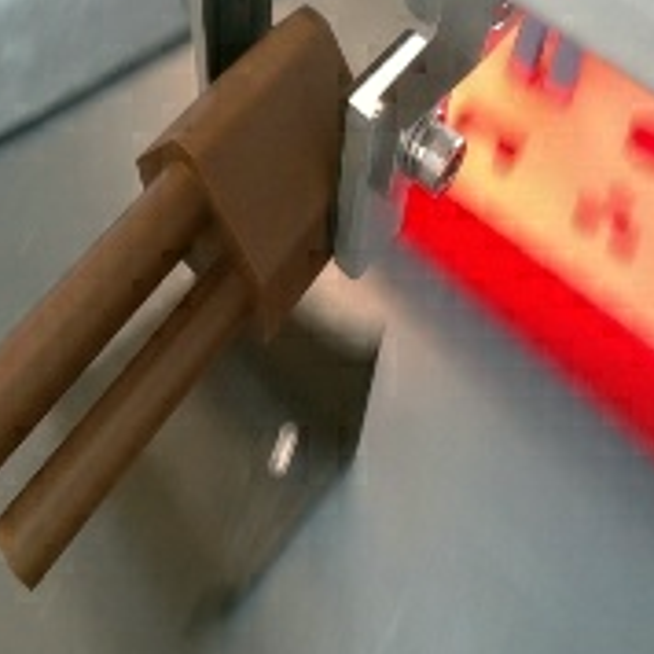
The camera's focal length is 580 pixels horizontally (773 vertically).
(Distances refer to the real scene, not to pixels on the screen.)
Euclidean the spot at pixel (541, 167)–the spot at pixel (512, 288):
0.06 m
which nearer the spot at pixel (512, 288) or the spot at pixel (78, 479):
the spot at pixel (78, 479)
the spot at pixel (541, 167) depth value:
0.34 m
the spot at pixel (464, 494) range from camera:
0.29 m
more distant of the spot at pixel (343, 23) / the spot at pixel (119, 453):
the spot at pixel (343, 23)
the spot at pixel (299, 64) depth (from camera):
0.12 m
